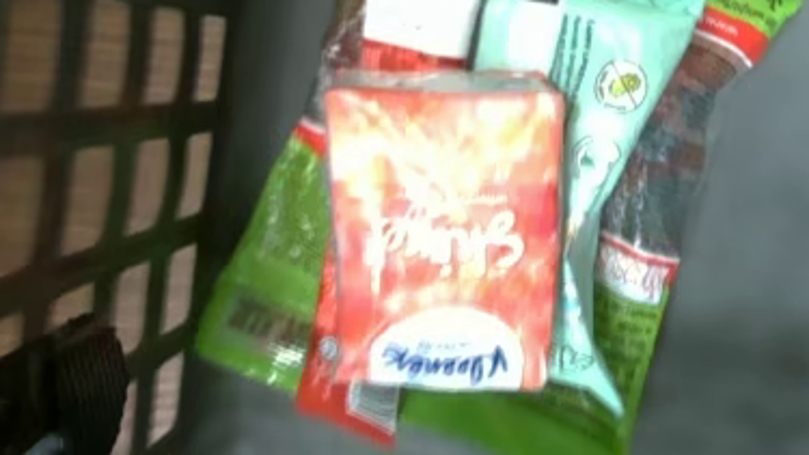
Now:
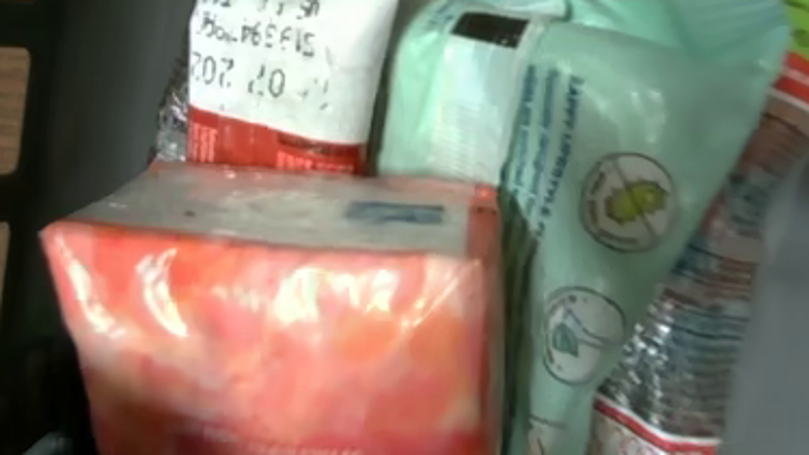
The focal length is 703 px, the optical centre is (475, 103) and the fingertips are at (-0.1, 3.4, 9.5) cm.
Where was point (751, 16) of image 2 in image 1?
out of view
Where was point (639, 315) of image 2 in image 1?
[628, 159]
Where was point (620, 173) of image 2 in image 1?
[616, 71]
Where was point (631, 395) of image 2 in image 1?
[621, 228]
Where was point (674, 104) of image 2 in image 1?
[645, 34]
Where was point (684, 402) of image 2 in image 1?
[656, 232]
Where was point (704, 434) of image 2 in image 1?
[669, 255]
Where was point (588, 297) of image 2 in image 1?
[600, 140]
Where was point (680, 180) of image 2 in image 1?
[649, 73]
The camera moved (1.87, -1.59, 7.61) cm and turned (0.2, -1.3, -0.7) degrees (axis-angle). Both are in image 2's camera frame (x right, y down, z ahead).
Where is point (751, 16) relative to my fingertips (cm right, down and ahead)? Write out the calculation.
Same point in image 1: out of view, so can't triangulate
Depth ≈ 9.2 cm
Right of the camera = (x - centre x) × depth / focal length = (751 - 475) × 9.2 / 703 = 3.6 cm
Down from the camera = (y - centre y) × depth / focal length = (16 - 103) × 9.2 / 703 = -1.1 cm
Offset = (right, down, depth) - fingertips = (3.6, -1.1, 9.2) - (-0.1, 3.4, 9.5) = (3.7, -4.5, -0.3) cm
Is that point where the fingertips would close? no
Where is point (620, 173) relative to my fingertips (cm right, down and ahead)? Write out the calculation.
Same point in image 1: (616, 71)
Lens distortion: small
Without the rotation = (616, 71) rotated by (-0.2, 1.3, 0.7) degrees = (633, 75)
Shift in y = 75 - 173 = -98 px
Pixels from centre = 75 - 103 = -28 px
Depth = (focal length × move down - pixels from centre × move ahead) / shift = (703 × (-1.59) - (-28) × 7.61) / (-98) = (-1117.77 - (-213.08)) / (-98) = -904.69 / (-98) = 9.2 cm
Right of the camera = (x - centre x) × depth / focal length = (620 - 475) × 9.2 / 703 = 1.9 cm
Down from the camera = (y - centre y) × depth / focal length = (173 - 103) × 9.2 / 703 = 0.9 cm
Offset = (right, down, depth) - fingertips = (1.9, 0.9, 9.2) - (-0.1, 3.4, 9.5) = (2.0, -2.5, -0.3) cm
Is that point where the fingertips would close? no
